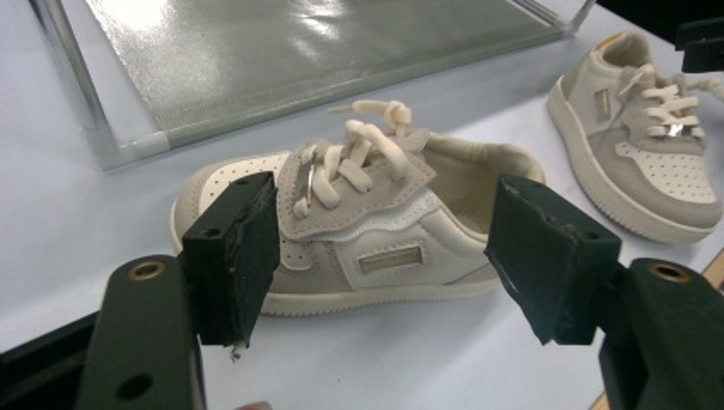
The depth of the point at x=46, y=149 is 0.193 m.
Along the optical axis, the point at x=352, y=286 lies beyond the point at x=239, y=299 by 0.074 m.
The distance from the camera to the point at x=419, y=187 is 0.138 m.
